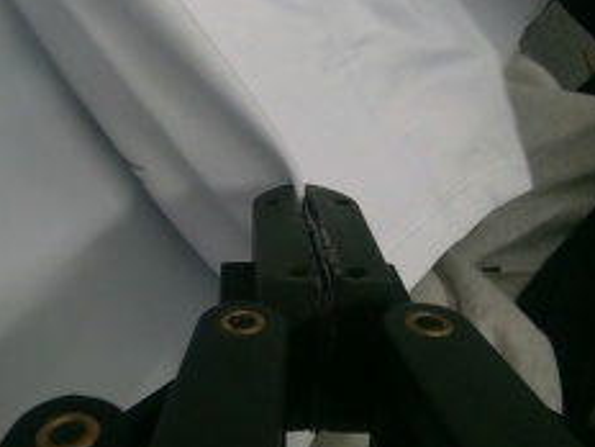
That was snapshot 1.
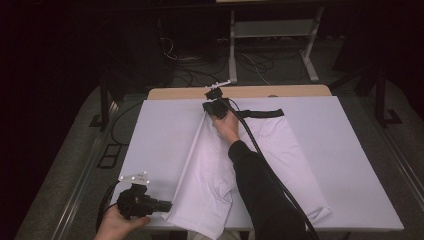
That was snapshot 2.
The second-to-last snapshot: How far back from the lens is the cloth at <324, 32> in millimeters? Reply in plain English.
That's 186 mm.
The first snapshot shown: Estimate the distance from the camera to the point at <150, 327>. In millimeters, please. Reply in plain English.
Close to 125 mm.
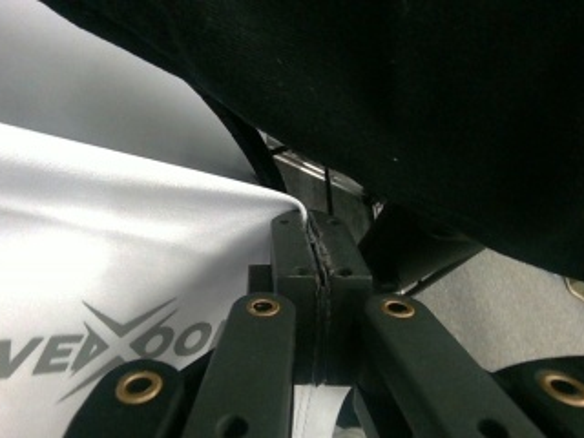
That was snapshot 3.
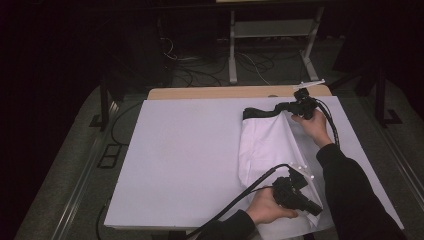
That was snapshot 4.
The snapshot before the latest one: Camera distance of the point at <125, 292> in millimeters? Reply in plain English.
Its depth is about 143 mm.
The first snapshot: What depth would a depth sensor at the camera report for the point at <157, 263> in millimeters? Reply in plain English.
Estimated at 131 mm.
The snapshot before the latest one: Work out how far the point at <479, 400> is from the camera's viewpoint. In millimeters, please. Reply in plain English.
Somewhere near 54 mm.
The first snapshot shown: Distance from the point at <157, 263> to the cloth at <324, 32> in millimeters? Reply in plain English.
The distance is about 101 mm.
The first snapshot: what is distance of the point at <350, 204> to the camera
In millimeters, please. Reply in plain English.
Somewhere near 116 mm.
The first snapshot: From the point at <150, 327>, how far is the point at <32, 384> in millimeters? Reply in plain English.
About 27 mm apart.
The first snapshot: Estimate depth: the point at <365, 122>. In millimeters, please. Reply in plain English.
183 mm, roughly.
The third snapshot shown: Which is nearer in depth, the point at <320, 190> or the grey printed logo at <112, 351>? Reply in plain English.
The grey printed logo at <112, 351> sits closer.
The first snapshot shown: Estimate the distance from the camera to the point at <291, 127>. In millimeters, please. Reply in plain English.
I'd say 166 mm.
